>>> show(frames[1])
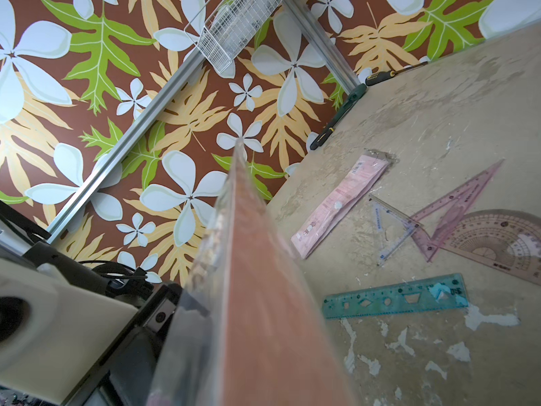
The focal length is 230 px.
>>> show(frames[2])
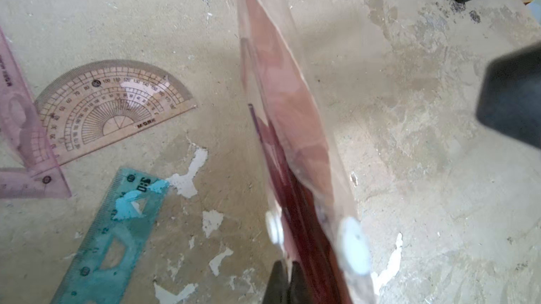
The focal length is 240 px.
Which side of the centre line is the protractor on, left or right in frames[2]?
left
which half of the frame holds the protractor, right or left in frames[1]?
right
